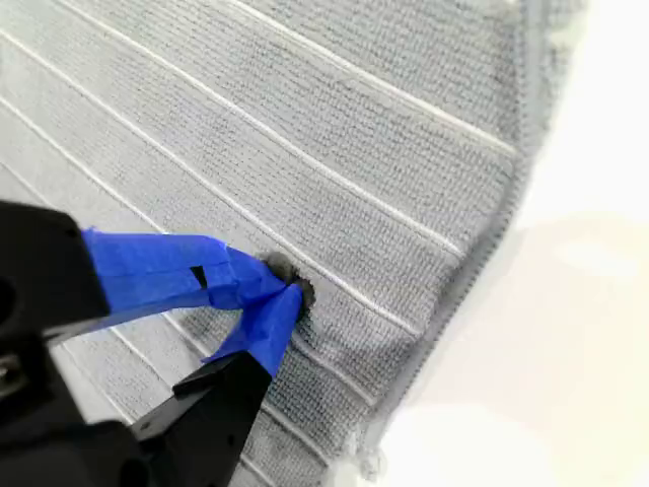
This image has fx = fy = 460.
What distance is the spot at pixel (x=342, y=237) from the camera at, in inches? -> 5.3
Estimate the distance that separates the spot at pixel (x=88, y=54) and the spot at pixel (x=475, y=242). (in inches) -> 6.5
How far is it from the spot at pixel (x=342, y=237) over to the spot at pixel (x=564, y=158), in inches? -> 2.4
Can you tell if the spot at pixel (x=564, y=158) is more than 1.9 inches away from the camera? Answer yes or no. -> Yes.
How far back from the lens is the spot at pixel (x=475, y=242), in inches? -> 4.8
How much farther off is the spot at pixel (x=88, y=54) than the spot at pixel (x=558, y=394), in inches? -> 2.6
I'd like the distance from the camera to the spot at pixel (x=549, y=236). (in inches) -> 4.4
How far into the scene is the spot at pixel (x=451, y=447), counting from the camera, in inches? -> 5.1
